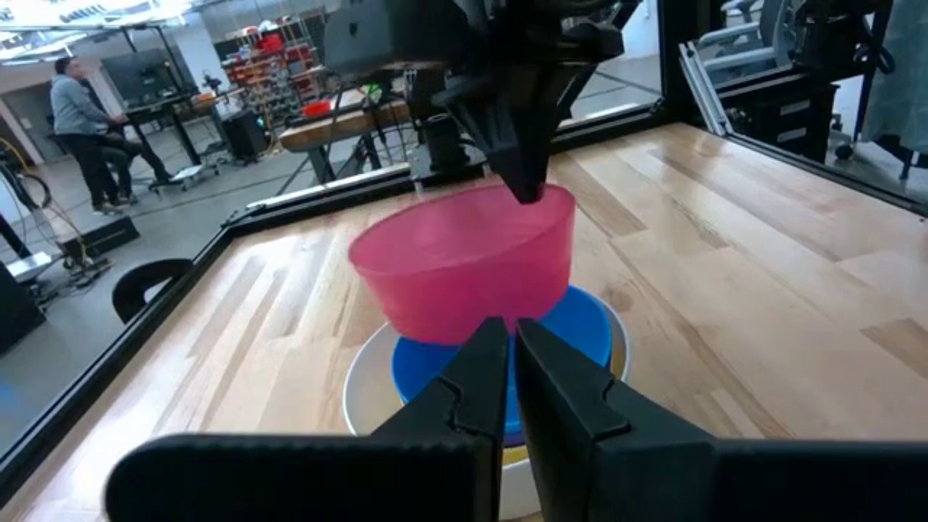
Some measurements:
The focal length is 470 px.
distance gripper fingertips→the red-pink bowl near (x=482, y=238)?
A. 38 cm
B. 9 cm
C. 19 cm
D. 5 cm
C.
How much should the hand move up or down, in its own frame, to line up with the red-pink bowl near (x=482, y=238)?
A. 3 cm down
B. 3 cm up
A.
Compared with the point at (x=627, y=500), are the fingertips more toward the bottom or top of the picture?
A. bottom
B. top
B.
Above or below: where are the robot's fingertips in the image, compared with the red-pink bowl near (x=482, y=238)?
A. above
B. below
B.
